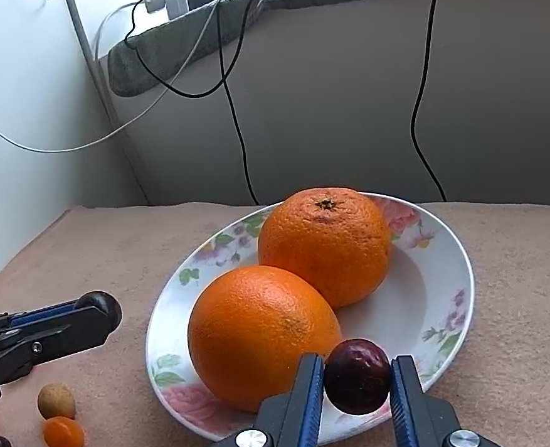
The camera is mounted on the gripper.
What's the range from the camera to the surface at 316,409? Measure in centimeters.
Depth: 9.1 centimeters.
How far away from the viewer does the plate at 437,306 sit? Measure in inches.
It's about 6.8 inches away.
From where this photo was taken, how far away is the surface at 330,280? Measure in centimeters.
Approximately 18.8 centimeters.
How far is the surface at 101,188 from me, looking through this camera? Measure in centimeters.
Close to 61.3 centimeters.
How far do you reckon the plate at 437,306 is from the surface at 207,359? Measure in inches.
It's about 4.3 inches.
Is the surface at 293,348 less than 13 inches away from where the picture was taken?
Yes.
